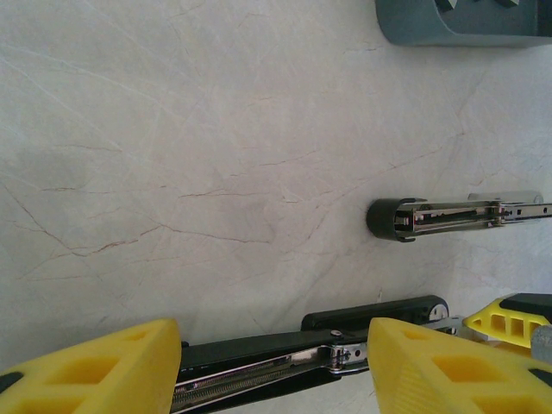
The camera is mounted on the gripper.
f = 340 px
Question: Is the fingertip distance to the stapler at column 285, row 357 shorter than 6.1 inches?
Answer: yes

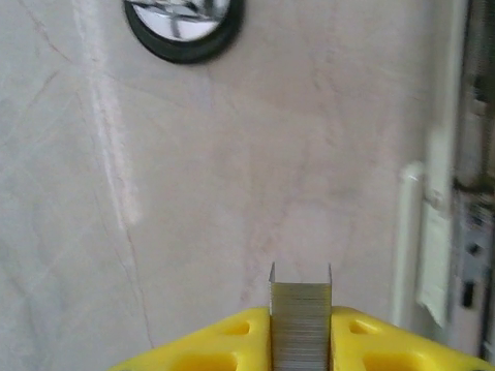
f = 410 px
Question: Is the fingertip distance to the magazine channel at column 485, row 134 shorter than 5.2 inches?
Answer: yes

